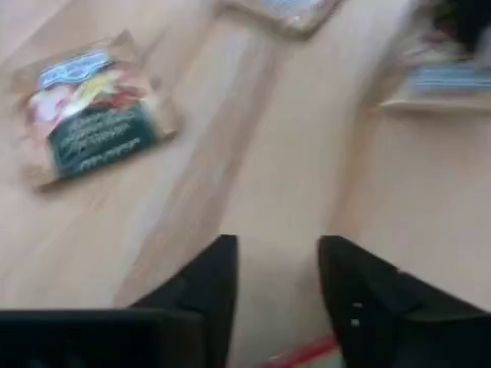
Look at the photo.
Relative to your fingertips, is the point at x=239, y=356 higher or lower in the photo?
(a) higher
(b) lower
(b) lower
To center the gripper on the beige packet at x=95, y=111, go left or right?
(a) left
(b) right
(a) left
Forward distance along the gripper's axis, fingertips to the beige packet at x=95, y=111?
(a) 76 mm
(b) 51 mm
(b) 51 mm
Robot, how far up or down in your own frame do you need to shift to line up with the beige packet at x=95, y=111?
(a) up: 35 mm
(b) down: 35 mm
(a) up: 35 mm
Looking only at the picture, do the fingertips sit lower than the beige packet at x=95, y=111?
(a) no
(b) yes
(b) yes
